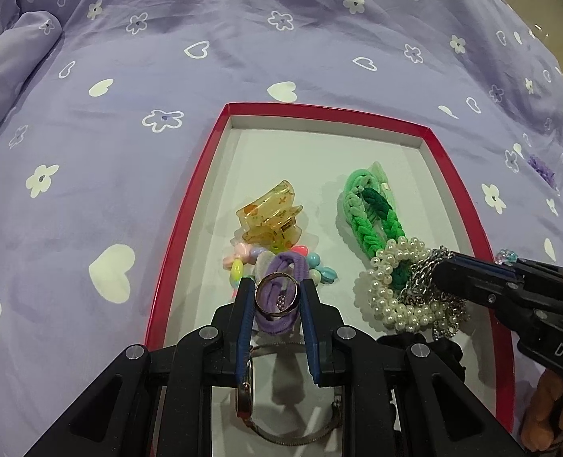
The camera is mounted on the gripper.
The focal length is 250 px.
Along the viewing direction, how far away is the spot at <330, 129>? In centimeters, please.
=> 22.5 centimeters
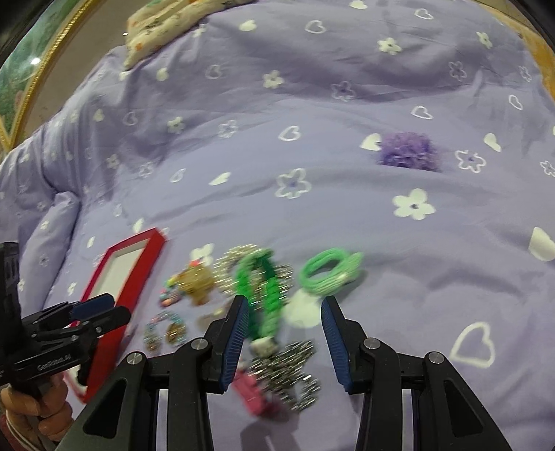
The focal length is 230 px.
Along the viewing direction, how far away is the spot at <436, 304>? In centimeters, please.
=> 12.5 centimeters
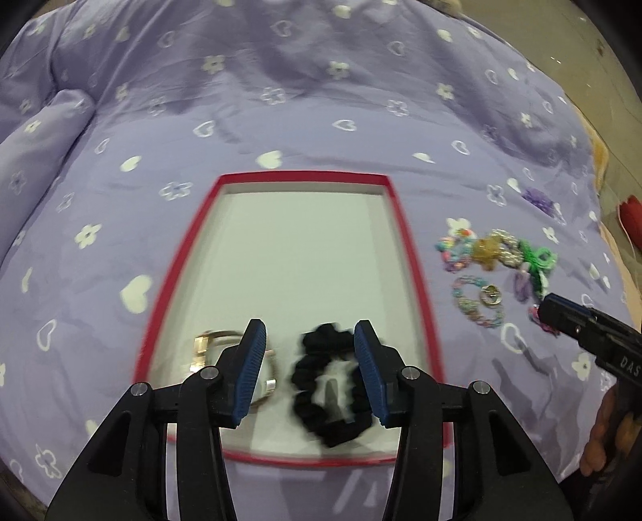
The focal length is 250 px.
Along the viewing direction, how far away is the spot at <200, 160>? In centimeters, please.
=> 32.2 centimeters
